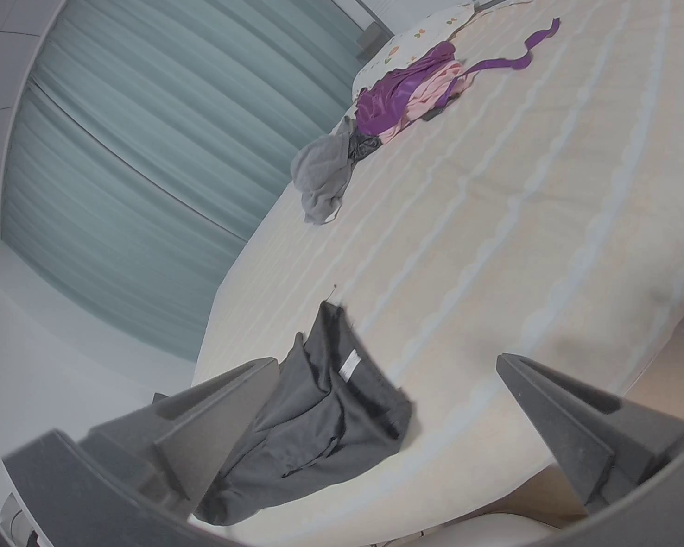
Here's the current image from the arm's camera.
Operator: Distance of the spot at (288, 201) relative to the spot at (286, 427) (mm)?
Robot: 934
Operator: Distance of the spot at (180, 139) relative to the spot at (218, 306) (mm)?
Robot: 1122
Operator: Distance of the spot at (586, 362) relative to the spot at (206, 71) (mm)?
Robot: 1945
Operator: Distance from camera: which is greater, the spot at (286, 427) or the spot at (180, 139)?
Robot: spot at (180, 139)
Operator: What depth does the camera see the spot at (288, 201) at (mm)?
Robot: 1050
